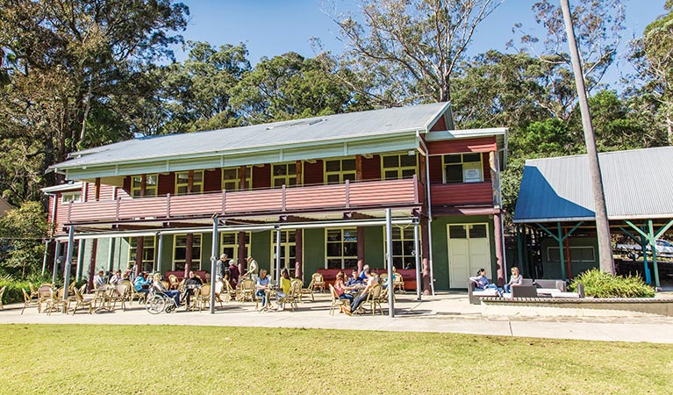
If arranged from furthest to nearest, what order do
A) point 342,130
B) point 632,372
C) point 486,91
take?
1. point 486,91
2. point 342,130
3. point 632,372

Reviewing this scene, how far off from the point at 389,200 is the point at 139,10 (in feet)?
111

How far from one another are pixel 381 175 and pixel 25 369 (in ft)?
47.6

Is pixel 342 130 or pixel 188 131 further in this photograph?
pixel 188 131

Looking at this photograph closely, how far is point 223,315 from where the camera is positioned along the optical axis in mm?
12641

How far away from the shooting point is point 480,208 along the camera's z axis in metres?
16.6

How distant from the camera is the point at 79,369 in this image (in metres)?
6.54

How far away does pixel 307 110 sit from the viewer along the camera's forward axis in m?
41.0

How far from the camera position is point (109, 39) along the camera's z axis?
121 ft

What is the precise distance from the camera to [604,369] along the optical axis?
19.4 feet

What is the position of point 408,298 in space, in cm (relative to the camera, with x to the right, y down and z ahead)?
(246, 346, 1538)

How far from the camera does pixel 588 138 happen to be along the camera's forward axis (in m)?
14.1

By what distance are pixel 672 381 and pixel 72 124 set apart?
41.8 meters

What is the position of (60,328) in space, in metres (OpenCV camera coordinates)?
(-6.50, 3.10, 10.64)

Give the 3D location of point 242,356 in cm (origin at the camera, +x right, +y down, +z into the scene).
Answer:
(-147, 249, 705)

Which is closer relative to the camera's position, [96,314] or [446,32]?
[96,314]

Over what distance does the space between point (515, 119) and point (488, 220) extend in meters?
28.1

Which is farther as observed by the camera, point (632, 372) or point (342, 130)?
point (342, 130)

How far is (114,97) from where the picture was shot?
3928 centimetres

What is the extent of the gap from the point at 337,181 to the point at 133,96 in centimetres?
2738

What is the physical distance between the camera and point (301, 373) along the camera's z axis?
6.03 m

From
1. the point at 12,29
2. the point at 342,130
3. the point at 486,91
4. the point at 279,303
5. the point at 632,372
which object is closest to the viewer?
the point at 632,372

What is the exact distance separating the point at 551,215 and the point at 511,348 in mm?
13225
